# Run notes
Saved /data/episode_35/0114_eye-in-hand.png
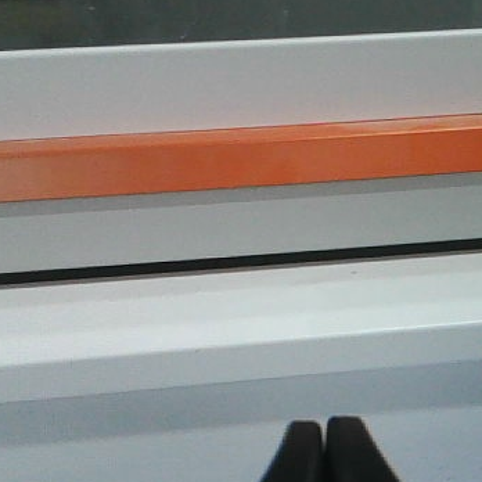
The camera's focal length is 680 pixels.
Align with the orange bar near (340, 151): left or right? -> right
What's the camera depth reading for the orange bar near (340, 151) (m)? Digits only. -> 0.300
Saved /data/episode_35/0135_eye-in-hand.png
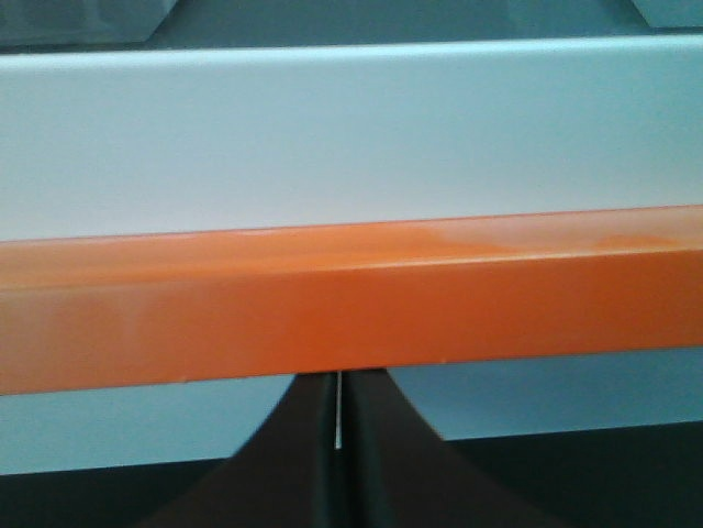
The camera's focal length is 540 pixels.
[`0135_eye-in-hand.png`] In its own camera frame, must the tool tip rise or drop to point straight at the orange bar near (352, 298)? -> up
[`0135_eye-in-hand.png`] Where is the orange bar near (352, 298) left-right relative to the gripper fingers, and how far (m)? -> 0.002 to the right
